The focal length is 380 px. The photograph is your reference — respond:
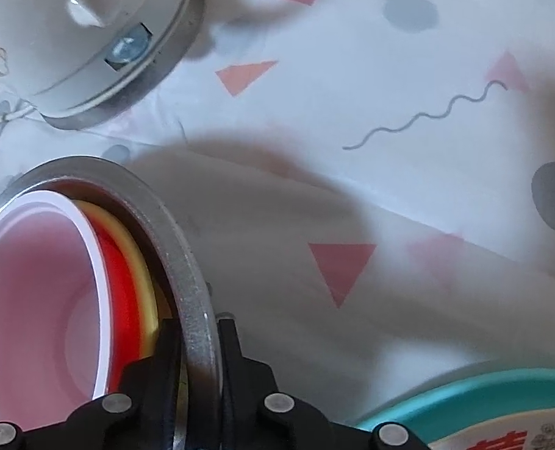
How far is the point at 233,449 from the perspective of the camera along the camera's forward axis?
0.223 ft

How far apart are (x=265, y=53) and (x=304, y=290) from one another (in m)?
0.125

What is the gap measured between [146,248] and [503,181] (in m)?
0.144

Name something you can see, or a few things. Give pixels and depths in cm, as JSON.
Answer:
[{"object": "teal tray", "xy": [479, 390], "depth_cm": 11.0}, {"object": "yellow bowl", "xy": [146, 287], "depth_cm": 10.8}]

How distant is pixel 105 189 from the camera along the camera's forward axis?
124 millimetres

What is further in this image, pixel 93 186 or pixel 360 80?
pixel 360 80

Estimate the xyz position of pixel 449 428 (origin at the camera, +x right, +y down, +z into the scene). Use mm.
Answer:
(64, 69, 108)

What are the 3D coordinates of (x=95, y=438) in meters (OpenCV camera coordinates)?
(-0.035, 0.044, 0.061)

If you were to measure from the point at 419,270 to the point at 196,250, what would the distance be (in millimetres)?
97

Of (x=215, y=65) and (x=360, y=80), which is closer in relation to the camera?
(x=360, y=80)

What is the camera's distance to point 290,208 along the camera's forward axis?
0.527ft

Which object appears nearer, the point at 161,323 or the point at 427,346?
the point at 161,323

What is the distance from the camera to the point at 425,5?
0.170 metres

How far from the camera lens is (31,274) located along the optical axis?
152mm

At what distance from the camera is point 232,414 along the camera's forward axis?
7.7 centimetres

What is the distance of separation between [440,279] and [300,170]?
0.075 m

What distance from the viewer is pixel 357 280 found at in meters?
0.145

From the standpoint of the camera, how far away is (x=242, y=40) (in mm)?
196
